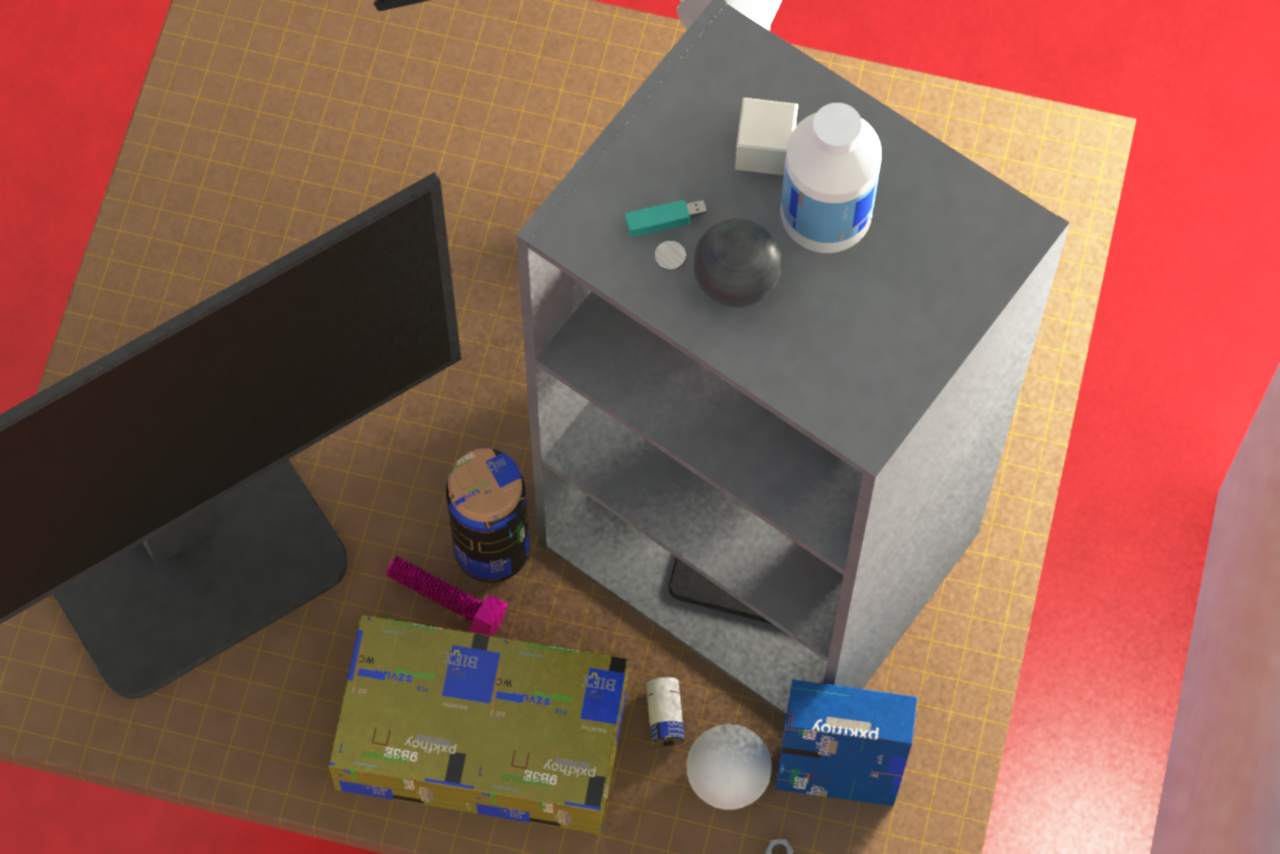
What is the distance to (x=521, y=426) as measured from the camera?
8.715 feet

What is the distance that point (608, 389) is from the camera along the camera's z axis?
2245 mm

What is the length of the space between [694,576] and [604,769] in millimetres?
197

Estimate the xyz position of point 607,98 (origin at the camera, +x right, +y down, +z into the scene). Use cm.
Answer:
(-2.8, -28.4, 277.3)

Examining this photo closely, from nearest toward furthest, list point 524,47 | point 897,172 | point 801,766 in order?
point 897,172, point 801,766, point 524,47

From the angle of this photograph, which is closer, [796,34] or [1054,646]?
[1054,646]

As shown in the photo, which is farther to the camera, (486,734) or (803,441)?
(486,734)

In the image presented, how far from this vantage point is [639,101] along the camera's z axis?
6.940 feet

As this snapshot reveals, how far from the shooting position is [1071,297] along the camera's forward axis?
8.869ft

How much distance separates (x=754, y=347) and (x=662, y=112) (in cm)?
17.9

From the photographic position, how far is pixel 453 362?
8.444 feet

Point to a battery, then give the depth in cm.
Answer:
(665,712), 253.6 cm

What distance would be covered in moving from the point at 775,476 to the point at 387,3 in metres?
0.570

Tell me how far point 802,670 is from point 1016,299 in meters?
0.573

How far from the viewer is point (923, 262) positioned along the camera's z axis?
2.072m

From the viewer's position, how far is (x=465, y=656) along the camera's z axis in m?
2.508

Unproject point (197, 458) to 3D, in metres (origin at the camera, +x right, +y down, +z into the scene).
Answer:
(-0.337, 0.024, 2.442)

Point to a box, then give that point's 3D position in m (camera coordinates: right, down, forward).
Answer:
(845, 742), at (0.154, 0.236, 2.395)

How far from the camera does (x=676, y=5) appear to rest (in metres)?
3.711
